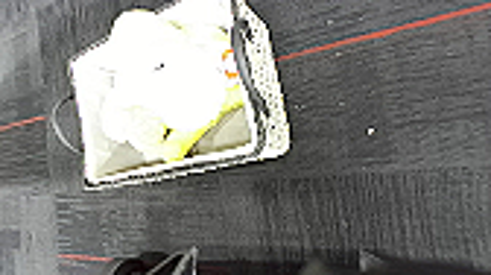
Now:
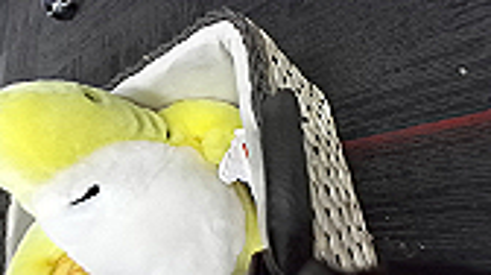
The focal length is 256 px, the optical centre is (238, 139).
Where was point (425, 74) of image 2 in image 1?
[314, 23]
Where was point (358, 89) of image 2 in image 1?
[283, 29]
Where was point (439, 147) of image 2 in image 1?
[315, 60]
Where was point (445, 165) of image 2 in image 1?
[316, 68]
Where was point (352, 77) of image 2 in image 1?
[281, 22]
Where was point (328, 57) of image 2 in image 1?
[270, 9]
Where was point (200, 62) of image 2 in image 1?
[204, 7]
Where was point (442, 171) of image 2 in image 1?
[315, 71]
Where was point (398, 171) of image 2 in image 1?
[298, 72]
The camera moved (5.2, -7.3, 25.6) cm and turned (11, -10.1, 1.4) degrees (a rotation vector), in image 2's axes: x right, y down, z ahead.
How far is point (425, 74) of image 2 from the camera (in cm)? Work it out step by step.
In image 1: (314, 23)
Lens distortion: small
Without the rotation = (314, 23) rotated by (-11, 10.1, -1.4) degrees = (357, 70)
Shift in x = 357 − 425 = -68 px
Pixels from centre = 357 − 238 = 119 px
Depth = (focal length × move right − pixels from centre × move ahead) / shift = (256 × 5.2 − 119 × 25.6) / (-68) = (1331.2 − 3046.4) / (-68) = -1715.2 / (-68) = 25.2 cm
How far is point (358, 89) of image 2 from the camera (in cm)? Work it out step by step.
In image 1: (283, 29)
Lens distortion: small
Without the rotation = (283, 29) rotated by (-11, 10.1, -1.4) degrees = (325, 78)
Shift in x = 325 − 358 = -33 px
Pixels from centre = 325 − 238 = 87 px
Depth = (focal length × move right − pixels from centre × move ahead) / shift = (256 × 5.2 − 87 × 25.6) / (-33) = (1331.2 − 2227.2) / (-33) = -896 / (-33) = 27.2 cm
